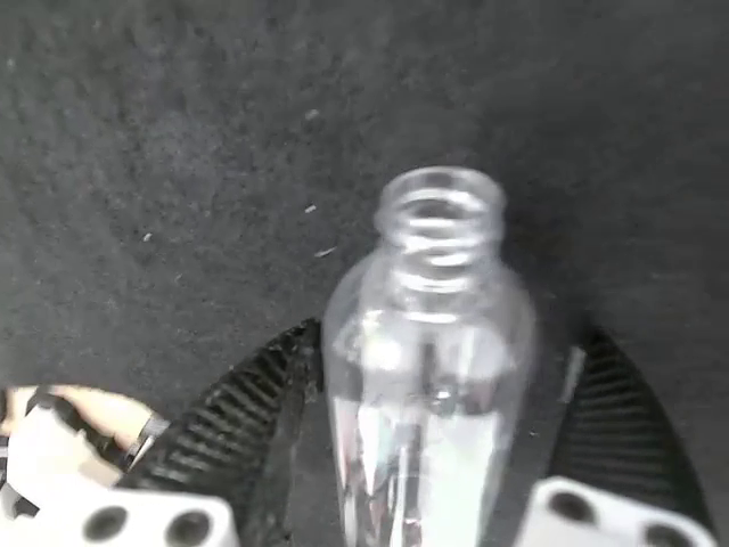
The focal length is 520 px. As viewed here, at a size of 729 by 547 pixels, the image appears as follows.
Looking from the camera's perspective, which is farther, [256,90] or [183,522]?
[256,90]

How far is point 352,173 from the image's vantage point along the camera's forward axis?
0.365 feet

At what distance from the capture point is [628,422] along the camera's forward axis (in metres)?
0.09

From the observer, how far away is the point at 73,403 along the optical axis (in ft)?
0.74

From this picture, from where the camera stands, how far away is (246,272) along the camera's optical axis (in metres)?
0.14

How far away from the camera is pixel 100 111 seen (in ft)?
0.39

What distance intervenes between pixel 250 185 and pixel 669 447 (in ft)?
0.32

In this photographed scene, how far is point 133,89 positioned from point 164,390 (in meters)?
0.12

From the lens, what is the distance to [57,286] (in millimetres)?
168

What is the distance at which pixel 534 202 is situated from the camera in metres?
0.10

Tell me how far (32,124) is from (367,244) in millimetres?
87

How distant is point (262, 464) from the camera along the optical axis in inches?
3.49

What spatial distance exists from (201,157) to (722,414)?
0.14 meters

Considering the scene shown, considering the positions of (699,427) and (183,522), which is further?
(699,427)

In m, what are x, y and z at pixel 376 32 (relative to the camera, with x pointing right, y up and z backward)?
(0.003, 0.042, -0.092)

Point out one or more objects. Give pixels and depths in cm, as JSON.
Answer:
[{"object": "uncapped bottle", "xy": [439, 262], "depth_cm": 11.0}]

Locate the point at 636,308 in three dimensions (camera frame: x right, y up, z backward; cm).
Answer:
(6.0, -0.9, -11.2)

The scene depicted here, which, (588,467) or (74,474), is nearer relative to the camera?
(588,467)
